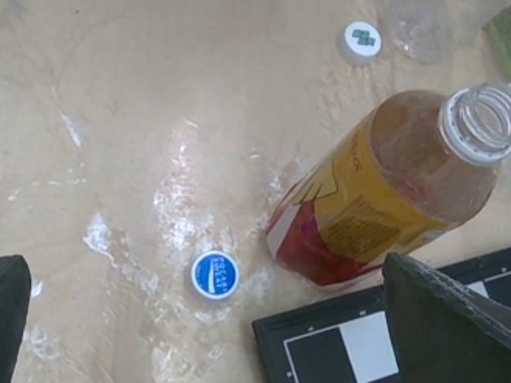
- Out of the blue cap seen at 214,271 and the bottle seen at 410,175, which is closer in?
- The bottle
- Do you know how wide the bottle seen at 410,175 is (mm)?
- 59mm
- Can you tell whether the blue cap seen at 214,271 is broader than 68mm?
- Nope
